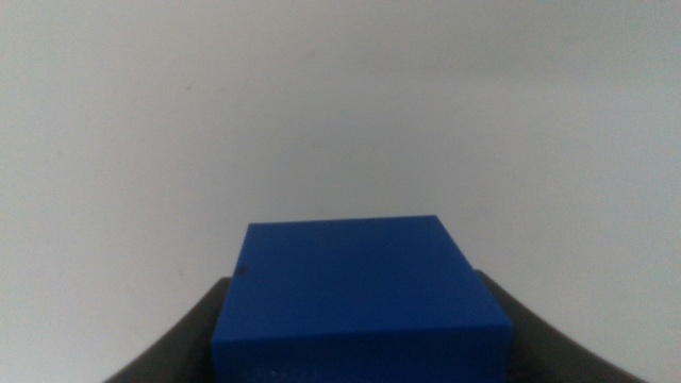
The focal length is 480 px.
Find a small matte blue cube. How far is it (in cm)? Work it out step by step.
Location: (360, 304)
Endpoints: (226, 299), (493, 299)
Span in the image = 493 - 226 = 267 px
True span ≈ 5.7 cm
Depth = focal length · true span / span in the image = 480 · 5.7 / 267 = 10.2 cm
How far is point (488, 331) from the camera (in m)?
0.09
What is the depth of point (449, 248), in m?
0.14
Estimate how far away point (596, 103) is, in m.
0.21
